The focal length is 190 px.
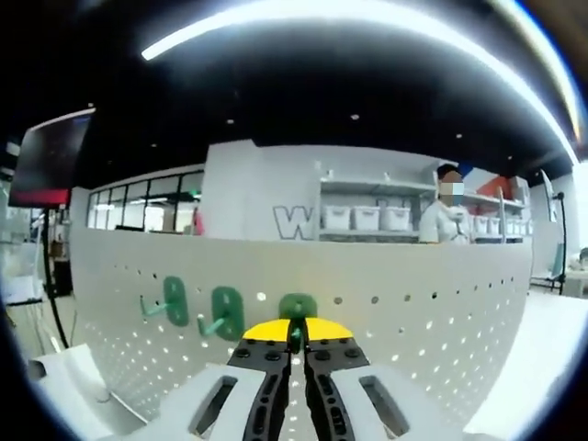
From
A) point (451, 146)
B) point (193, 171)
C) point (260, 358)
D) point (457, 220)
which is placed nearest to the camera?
point (260, 358)

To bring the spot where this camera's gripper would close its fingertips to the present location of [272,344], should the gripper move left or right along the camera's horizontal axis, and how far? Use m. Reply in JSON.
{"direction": "left", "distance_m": 0.022}

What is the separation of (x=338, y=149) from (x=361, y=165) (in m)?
0.426

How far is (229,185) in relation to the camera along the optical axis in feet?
8.780

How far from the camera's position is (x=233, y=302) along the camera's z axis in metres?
0.129

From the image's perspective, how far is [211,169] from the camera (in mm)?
2699

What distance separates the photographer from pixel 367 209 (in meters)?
1.995

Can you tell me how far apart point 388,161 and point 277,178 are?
170.6 cm

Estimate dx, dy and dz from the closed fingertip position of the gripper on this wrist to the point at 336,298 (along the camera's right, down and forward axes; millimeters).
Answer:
(15, -8, -5)

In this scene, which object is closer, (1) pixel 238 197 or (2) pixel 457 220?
(2) pixel 457 220

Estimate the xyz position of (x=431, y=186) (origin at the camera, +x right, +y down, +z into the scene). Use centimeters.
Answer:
(168.9, -51.0, 200.2)

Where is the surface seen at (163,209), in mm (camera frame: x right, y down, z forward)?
(-2871, -395, 3477)

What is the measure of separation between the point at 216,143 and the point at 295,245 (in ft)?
10.640

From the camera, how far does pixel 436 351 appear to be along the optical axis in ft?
0.363

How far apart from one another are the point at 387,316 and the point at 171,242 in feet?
0.582

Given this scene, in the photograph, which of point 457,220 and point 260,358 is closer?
point 260,358

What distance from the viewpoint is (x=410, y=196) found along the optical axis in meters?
2.421

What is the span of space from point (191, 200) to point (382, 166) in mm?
3512

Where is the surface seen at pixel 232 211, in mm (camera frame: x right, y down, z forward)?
(-905, -219, 2631)

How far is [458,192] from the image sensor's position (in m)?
1.002

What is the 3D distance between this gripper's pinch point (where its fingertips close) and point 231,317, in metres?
0.061

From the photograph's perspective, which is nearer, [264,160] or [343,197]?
[343,197]

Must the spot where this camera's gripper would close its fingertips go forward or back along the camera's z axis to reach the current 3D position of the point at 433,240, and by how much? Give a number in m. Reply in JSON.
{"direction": "forward", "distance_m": 0.924}

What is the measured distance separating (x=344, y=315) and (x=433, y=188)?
8.494 feet

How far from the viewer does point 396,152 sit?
2647 millimetres

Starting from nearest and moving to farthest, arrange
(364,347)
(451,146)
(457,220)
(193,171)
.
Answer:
(364,347)
(457,220)
(451,146)
(193,171)

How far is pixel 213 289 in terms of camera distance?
131mm
